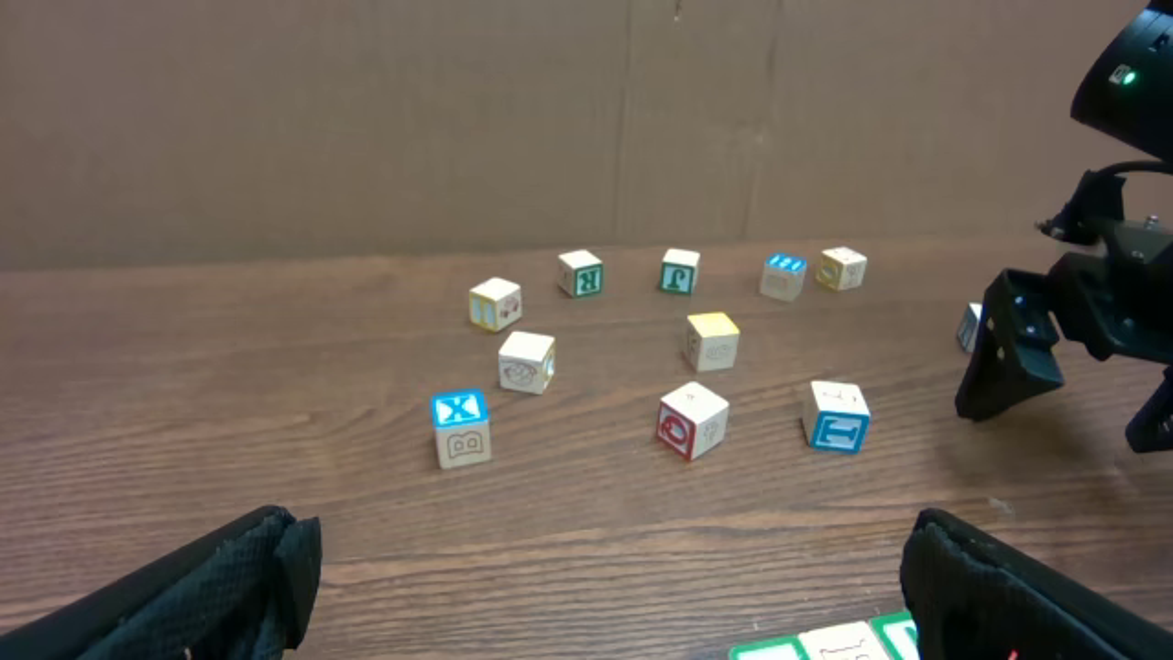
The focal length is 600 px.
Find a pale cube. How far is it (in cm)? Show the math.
Pixel: (526, 351)
Edge pixels: (526, 332), (526, 391)
Size in pixels = 391 - 332 = 59 px
Physical size ≈ 4.0 cm
Depth = focal length × physical size / size in pixels = 600 × 4.0 / 59 = 40.7 cm
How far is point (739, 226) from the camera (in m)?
0.653
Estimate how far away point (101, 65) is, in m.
0.494
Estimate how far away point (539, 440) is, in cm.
36.3
